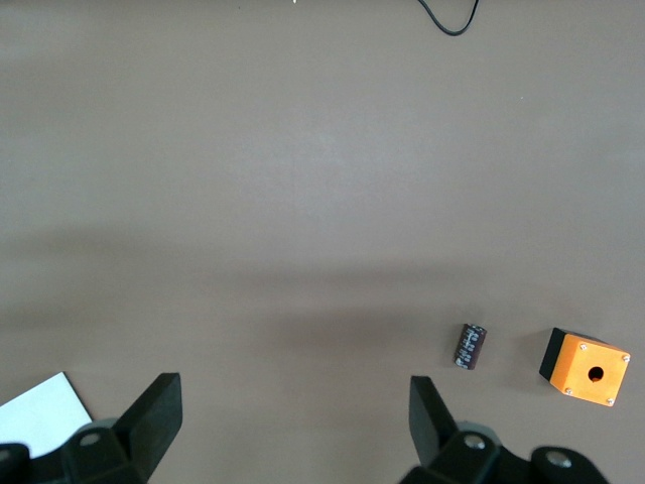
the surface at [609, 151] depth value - 558 mm
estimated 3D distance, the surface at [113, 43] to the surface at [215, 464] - 667 mm
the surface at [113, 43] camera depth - 568 mm
